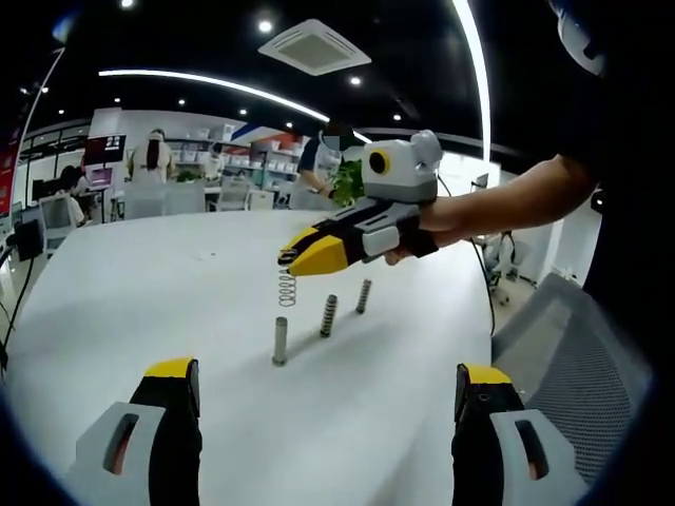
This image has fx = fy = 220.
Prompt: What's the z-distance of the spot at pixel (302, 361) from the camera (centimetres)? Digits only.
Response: 22.8

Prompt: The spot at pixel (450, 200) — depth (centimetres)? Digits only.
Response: 21.8

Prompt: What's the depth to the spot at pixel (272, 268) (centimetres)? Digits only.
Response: 46.7

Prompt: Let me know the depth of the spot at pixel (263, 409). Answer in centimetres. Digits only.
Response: 15.7

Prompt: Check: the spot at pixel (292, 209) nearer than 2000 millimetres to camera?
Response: Yes.

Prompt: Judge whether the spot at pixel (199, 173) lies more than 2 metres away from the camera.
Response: Yes.

